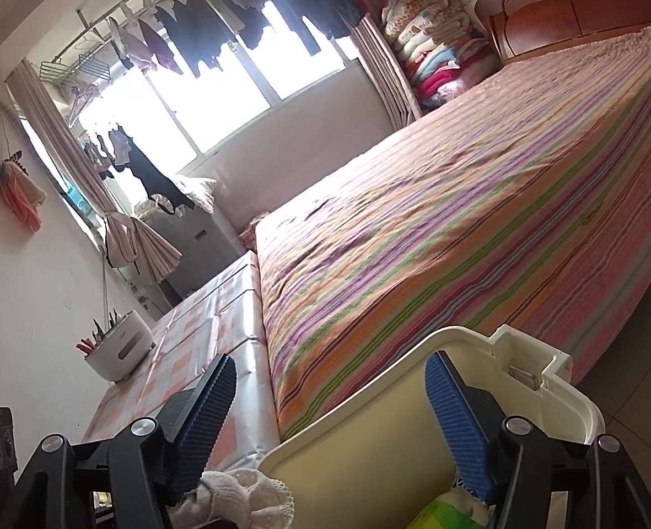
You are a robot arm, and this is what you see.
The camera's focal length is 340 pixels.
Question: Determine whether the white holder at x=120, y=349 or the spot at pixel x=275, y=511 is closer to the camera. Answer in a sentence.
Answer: When the white holder at x=120, y=349 and the spot at pixel x=275, y=511 are compared by distance to the camera, the closer is the spot at pixel x=275, y=511.

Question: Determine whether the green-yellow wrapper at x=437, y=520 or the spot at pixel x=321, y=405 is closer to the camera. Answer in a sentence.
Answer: When the green-yellow wrapper at x=437, y=520 and the spot at pixel x=321, y=405 are compared by distance to the camera, the closer is the green-yellow wrapper at x=437, y=520.

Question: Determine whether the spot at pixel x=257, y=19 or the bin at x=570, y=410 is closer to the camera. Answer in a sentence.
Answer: When the spot at pixel x=257, y=19 and the bin at x=570, y=410 are compared by distance to the camera, the closer is the bin at x=570, y=410.

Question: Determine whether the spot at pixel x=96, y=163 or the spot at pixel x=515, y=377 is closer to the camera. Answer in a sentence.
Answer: When the spot at pixel x=96, y=163 and the spot at pixel x=515, y=377 are compared by distance to the camera, the closer is the spot at pixel x=515, y=377.

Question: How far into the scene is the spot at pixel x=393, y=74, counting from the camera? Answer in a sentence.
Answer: The spot at pixel x=393, y=74 appears at a camera distance of 248.6 cm.

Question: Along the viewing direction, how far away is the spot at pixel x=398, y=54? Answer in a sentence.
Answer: The image puts the spot at pixel x=398, y=54 at a depth of 243.0 cm.

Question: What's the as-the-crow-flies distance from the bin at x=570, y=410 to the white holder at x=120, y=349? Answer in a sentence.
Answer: Going straight from the bin at x=570, y=410 to the white holder at x=120, y=349 covers 93.6 cm.

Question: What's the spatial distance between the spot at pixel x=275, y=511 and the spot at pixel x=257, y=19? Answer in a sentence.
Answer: The spot at pixel x=275, y=511 and the spot at pixel x=257, y=19 sit about 253.6 cm from each other.

